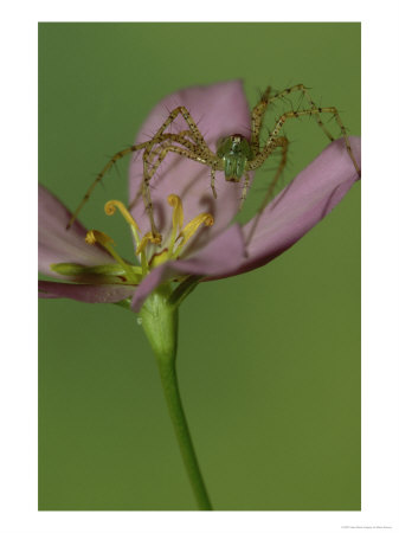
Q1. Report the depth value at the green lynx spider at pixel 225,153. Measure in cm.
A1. Estimated at 14.6 centimetres.

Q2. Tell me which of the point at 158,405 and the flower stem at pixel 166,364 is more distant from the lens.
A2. It's the point at 158,405.

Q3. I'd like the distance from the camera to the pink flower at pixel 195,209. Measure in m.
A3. I'd say 0.149 metres.

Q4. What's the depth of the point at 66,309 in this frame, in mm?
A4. Its depth is about 157 millimetres.

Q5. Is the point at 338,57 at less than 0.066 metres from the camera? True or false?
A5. False.

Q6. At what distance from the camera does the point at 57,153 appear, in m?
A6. I'd say 0.150 metres.

